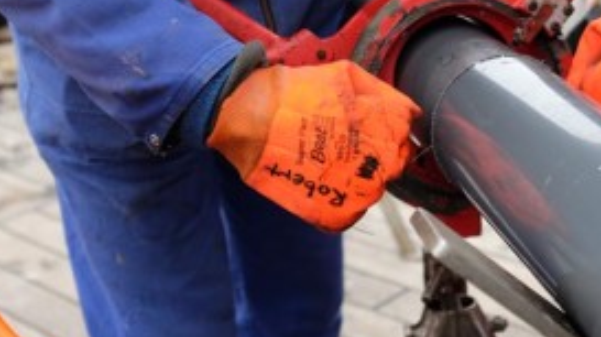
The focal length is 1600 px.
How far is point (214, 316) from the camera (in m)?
1.412
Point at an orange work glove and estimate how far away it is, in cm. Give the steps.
Position in the image: (315, 139)
Opposite edges: (214, 124), (412, 153)
Size in the image = √((412 − 214)² + (153 − 124)²) = 200 px
Real size ≈ 14.0 cm
Distance from the camera = focal length × real size ÷ size in the image = 1600 × 14.0 ÷ 200 = 112.0 cm
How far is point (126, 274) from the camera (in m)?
1.381
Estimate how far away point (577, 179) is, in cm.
96.2
